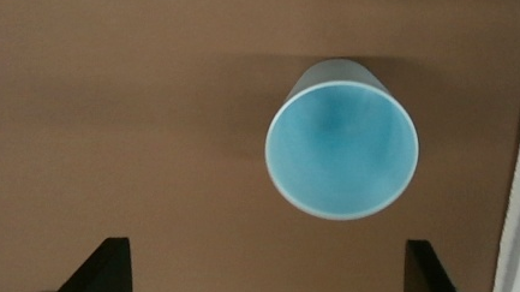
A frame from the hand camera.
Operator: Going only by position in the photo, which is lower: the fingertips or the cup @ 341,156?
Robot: the fingertips
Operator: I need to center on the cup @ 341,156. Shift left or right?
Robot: right
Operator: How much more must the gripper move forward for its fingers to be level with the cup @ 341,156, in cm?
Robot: ~13.4 centimetres
